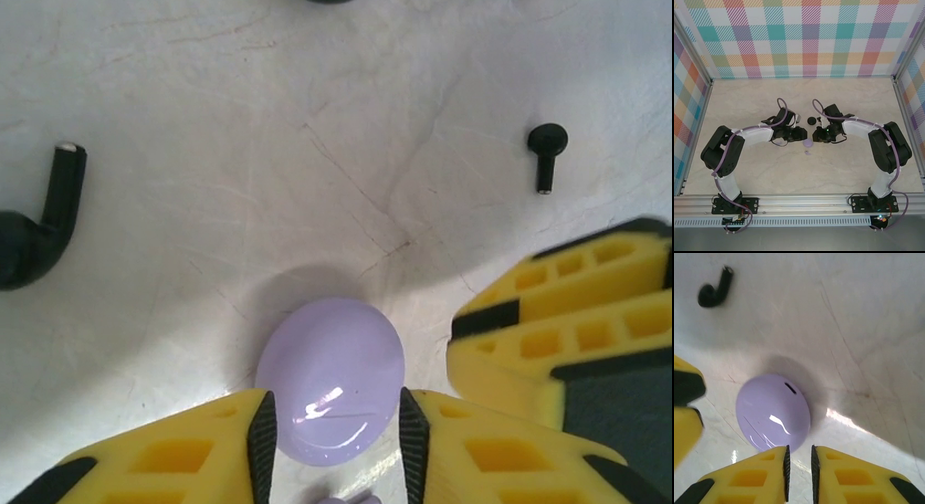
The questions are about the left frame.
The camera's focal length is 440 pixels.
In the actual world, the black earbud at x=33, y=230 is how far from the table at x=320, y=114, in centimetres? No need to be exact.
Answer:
Somewhere around 8 centimetres.
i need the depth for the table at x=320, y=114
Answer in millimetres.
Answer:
Estimated at 132 millimetres.
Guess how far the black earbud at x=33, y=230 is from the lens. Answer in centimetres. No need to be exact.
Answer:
The depth is 9 centimetres.
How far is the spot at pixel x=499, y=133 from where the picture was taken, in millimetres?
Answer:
Approximately 186 millimetres.
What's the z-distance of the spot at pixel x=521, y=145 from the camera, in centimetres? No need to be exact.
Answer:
It's roughly 20 centimetres from the lens.
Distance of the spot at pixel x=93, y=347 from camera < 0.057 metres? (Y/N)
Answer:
N.
